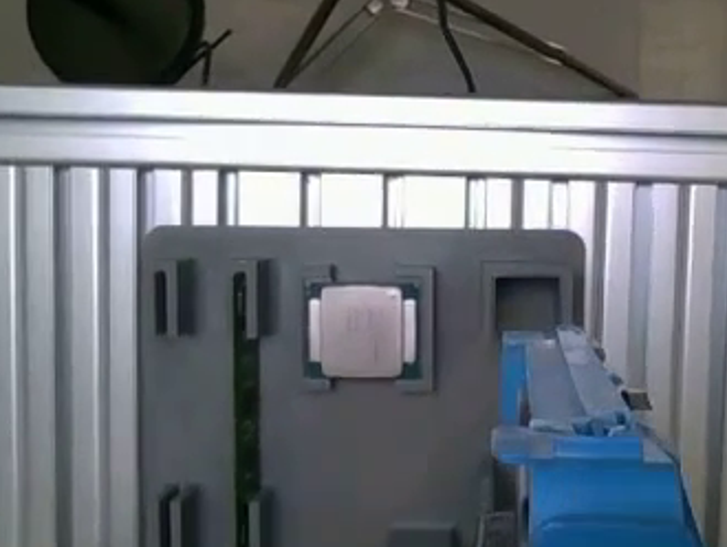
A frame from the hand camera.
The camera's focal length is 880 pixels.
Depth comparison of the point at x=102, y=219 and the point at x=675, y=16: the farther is the point at x=675, y=16.
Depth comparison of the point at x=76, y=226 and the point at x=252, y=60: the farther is the point at x=252, y=60.
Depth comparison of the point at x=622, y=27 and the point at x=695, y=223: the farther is the point at x=622, y=27.
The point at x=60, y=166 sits 17 inches from the camera.
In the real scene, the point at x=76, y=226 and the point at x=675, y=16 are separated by 38 inches, point to point.
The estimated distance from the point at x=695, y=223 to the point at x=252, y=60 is 37 inches.
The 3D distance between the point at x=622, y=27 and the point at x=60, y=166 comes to 37 inches.
